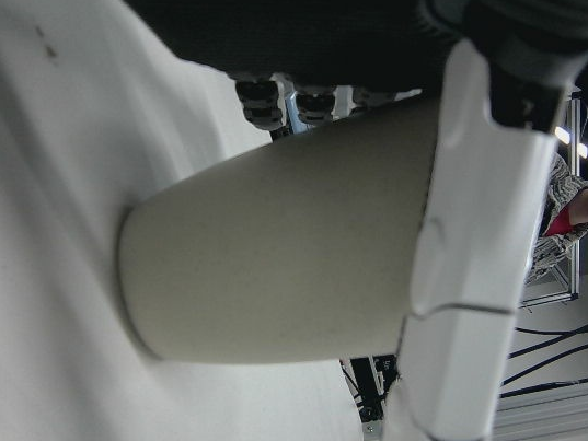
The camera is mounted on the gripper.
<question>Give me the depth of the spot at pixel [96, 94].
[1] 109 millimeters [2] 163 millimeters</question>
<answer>2</answer>
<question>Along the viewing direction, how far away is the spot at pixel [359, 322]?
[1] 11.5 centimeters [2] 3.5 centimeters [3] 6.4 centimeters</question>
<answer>1</answer>
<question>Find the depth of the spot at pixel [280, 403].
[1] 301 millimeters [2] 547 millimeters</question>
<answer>1</answer>
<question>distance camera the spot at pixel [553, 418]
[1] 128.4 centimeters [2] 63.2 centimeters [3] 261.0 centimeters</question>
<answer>2</answer>
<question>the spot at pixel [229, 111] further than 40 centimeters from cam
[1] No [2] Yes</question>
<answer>1</answer>
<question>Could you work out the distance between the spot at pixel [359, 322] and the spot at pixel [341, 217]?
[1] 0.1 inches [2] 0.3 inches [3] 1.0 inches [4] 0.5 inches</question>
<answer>3</answer>
